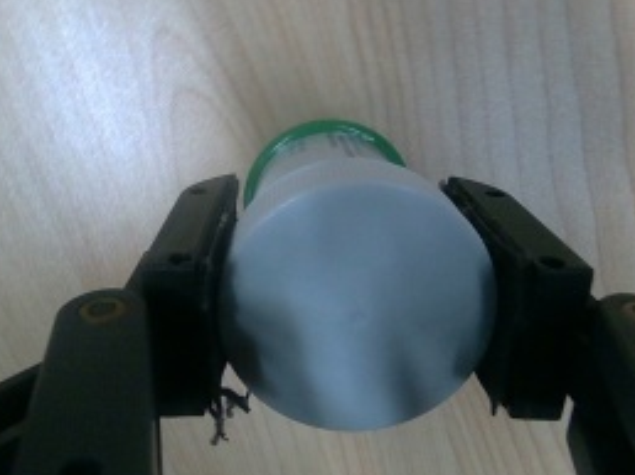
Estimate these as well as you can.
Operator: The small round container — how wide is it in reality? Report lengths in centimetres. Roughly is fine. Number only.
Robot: 4
